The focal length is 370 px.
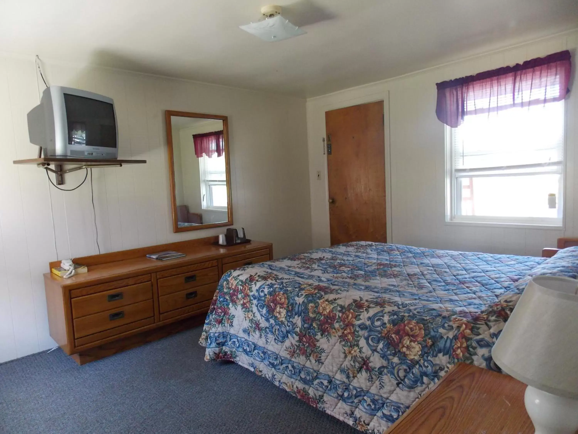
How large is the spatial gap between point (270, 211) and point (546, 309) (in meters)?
3.85

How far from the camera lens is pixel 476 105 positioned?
3.37 meters

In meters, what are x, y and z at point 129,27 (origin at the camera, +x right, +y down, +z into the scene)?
(-1.03, -1.22, 2.43)

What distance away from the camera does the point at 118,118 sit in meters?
3.21

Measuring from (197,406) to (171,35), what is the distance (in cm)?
238

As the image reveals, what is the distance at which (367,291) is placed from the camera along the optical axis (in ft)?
6.41

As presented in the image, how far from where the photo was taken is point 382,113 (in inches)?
161

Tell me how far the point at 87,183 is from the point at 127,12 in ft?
4.72

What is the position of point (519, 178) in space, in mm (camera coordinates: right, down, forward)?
(2038, -339, 3309)

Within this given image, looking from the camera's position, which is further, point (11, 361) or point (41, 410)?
point (11, 361)

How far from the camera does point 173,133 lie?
3553 mm

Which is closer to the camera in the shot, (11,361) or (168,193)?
(11,361)

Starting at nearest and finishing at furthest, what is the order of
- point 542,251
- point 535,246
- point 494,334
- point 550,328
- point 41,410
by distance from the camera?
point 550,328 → point 494,334 → point 41,410 → point 542,251 → point 535,246

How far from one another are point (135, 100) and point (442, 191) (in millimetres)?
3008

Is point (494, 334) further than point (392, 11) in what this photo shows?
No

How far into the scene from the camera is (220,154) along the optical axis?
3.93m

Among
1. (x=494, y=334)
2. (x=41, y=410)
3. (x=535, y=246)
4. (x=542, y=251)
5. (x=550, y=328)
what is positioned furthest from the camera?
(x=535, y=246)

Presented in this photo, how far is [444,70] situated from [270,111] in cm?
191

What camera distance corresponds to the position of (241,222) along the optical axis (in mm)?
4164

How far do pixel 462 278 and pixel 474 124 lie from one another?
1.95 meters

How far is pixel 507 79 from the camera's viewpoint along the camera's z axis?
318cm

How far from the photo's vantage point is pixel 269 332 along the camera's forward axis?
2107 mm

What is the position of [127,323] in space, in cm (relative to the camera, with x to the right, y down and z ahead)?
(-120, 79, 278)
